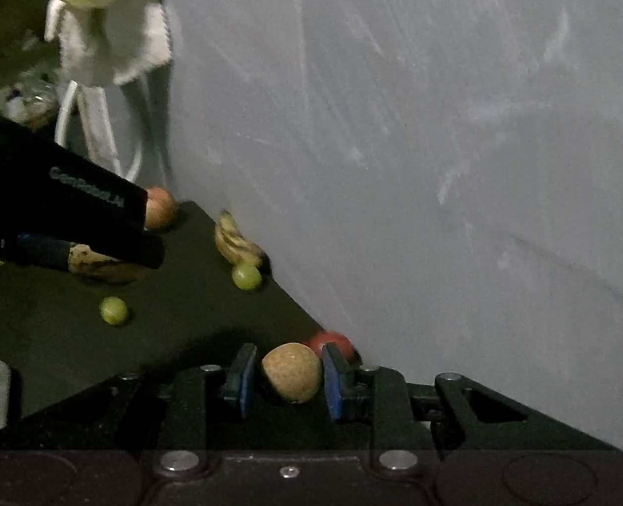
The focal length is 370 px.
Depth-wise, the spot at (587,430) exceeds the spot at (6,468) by 84 mm.
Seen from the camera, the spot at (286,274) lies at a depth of 355 mm.
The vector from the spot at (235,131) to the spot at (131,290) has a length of 202 mm.
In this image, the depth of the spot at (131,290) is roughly 373 mm.
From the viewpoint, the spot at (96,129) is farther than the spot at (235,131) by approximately 328 mm.
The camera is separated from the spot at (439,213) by 174 mm.
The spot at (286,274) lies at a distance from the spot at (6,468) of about 319 mm.
